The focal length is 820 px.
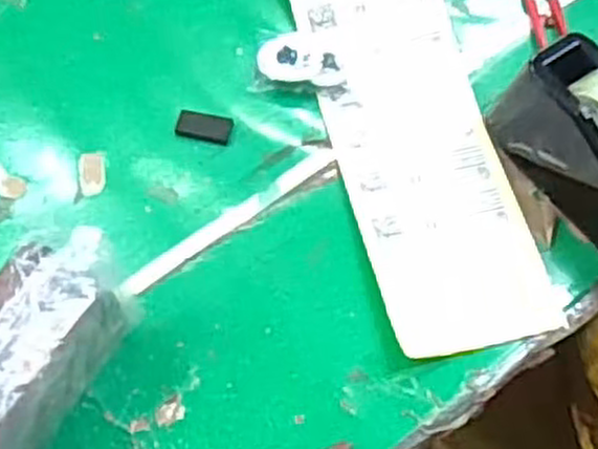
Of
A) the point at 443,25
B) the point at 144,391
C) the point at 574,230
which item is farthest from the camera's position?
the point at 443,25

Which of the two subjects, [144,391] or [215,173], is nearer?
[144,391]

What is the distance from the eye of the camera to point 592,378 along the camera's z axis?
702 mm

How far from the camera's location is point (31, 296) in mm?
367

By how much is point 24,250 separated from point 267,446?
0.484ft

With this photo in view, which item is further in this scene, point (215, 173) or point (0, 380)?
point (215, 173)

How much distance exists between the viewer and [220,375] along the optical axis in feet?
1.359

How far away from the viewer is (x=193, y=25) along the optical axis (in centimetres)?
51.7

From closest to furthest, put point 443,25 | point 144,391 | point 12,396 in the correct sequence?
point 12,396, point 144,391, point 443,25

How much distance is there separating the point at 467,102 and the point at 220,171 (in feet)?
0.496

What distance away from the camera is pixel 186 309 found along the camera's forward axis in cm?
42.9

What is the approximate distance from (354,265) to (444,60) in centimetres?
14.5

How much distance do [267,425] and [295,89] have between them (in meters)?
0.201

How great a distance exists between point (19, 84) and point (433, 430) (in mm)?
313

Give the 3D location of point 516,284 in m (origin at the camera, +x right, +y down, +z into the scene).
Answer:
(0.114, 0.032, 0.435)

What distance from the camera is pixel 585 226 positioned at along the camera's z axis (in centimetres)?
45.7

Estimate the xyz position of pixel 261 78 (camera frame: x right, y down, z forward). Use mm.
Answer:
(-23, -88, 497)

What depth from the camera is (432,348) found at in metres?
0.414

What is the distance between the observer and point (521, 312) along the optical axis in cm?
42.7

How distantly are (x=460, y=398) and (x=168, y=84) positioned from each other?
0.248 m

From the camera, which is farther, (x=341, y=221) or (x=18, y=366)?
(x=341, y=221)

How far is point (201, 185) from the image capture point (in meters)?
0.466

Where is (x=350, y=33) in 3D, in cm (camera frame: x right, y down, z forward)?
(3.1, -11.7, 50.5)
